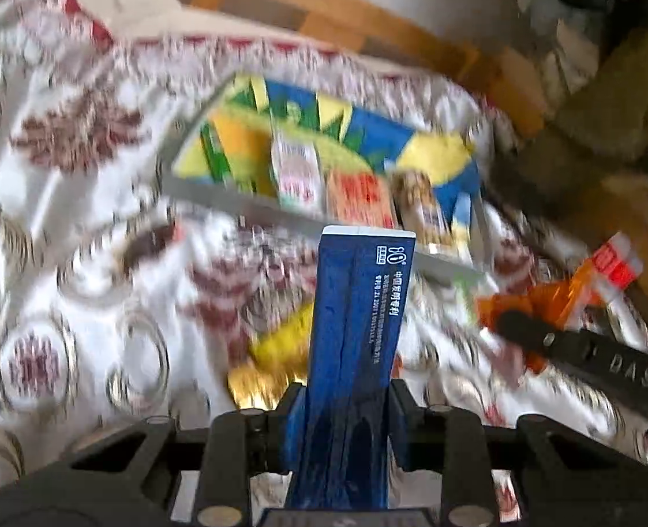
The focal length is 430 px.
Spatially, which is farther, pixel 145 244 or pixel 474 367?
pixel 474 367

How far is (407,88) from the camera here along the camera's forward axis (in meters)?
0.679

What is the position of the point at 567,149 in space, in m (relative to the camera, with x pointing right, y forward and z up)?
(0.296, 0.452, 0.145)

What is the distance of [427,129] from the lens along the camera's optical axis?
2.011ft

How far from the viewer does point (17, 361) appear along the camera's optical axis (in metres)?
0.212

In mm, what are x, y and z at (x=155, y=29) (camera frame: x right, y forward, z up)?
(-245, 516, 337)

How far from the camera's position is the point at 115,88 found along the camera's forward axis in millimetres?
452

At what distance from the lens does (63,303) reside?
25.4cm

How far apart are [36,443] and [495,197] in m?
0.554

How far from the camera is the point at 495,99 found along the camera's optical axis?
0.738 m

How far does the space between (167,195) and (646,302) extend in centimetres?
59.6

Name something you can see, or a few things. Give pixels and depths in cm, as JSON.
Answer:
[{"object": "grey tray", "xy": [251, 204], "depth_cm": 40.0}, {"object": "gold foil packet", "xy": [257, 385], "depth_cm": 28.9}, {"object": "yellow packet", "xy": [285, 345], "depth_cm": 32.0}]

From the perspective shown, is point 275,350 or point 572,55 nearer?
point 275,350

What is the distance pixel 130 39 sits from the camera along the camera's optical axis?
507 mm

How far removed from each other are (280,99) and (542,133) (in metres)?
0.349

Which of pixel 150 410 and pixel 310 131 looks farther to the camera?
pixel 310 131

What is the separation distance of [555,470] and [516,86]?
31.86 inches

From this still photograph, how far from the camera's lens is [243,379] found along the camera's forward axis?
0.951 feet
